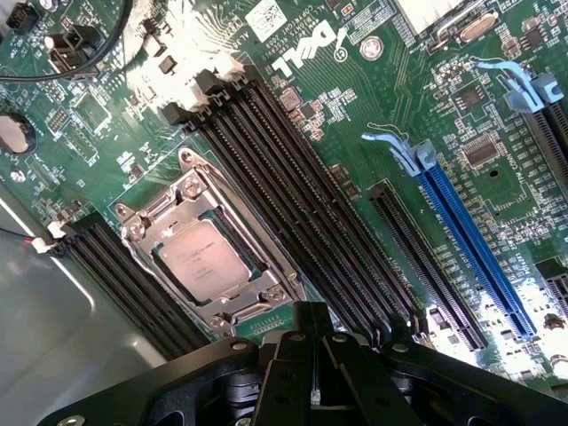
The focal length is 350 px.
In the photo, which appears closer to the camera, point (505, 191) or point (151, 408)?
point (151, 408)

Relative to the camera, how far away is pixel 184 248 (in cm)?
18.3

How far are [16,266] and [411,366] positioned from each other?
216 mm

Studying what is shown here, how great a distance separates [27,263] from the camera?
20.4 cm

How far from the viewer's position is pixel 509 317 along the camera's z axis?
0.481ft

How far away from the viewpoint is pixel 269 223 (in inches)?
6.51

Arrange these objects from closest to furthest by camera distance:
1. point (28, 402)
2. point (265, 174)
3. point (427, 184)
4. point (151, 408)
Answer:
point (151, 408), point (427, 184), point (265, 174), point (28, 402)

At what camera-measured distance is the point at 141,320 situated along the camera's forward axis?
225 millimetres

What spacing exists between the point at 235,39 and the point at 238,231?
0.279 feet

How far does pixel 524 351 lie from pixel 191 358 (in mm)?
158

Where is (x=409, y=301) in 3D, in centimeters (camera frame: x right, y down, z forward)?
(6.0, 4.0, 16.5)

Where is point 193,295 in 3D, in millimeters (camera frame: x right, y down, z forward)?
(-52, 45, 202)

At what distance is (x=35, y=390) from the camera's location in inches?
7.10

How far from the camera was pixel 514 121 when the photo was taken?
126 millimetres

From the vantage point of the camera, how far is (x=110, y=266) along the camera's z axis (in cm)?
21.0

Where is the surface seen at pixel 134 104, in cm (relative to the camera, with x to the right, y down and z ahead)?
(-7.0, -5.3, 16.3)

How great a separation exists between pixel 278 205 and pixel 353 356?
0.266 feet

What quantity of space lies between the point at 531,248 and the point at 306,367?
0.11m

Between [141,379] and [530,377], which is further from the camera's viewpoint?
[530,377]

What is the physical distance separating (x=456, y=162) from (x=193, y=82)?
4.51 inches

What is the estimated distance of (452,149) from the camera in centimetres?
13.5

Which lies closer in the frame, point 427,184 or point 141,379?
point 141,379

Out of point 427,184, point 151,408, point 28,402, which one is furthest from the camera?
point 28,402
